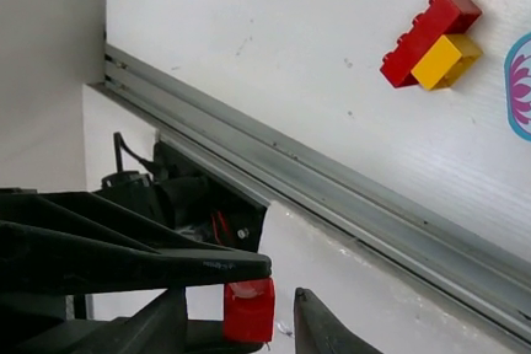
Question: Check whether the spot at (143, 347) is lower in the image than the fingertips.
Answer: yes

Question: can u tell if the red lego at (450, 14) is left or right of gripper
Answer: right

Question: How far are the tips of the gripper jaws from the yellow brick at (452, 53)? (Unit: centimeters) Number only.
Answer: 24.1

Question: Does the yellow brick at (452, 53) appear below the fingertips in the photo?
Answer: no

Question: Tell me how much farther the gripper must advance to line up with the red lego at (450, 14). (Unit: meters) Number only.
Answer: 0.216

